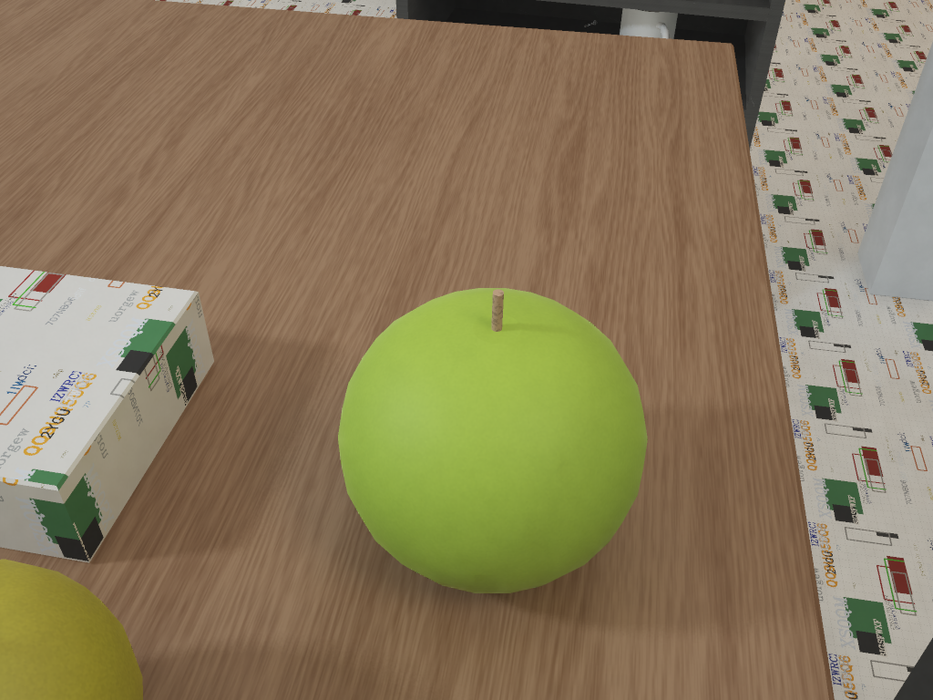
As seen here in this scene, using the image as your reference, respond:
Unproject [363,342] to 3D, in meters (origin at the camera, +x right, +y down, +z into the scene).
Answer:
(-0.036, -0.003, 0.312)

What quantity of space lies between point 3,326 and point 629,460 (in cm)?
19.0

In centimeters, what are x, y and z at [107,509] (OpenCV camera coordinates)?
(-9.9, 4.4, 24.5)

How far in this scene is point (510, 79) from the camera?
18.99 inches

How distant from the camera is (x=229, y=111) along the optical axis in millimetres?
449

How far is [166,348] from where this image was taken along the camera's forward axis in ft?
0.875

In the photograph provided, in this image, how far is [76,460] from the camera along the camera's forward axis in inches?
8.95

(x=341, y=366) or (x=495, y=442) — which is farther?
(x=341, y=366)

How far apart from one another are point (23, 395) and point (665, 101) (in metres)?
0.345

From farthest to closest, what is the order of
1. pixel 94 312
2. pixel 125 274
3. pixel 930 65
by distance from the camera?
1. pixel 930 65
2. pixel 125 274
3. pixel 94 312

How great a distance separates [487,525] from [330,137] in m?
0.283

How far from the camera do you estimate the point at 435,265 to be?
1.143 feet

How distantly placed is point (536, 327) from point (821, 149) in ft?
6.965

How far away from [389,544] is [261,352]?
12.0 centimetres

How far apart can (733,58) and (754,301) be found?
0.769 ft

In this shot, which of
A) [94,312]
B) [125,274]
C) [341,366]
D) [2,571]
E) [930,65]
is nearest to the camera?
[2,571]

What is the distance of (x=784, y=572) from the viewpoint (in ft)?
0.790

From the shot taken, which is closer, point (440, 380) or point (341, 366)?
point (440, 380)

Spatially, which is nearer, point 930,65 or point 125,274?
point 125,274

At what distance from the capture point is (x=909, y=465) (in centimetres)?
134.1

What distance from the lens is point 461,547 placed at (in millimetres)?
197

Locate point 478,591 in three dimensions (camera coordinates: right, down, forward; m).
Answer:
(0.003, 0.058, 0.215)

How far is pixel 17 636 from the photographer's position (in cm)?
16.1
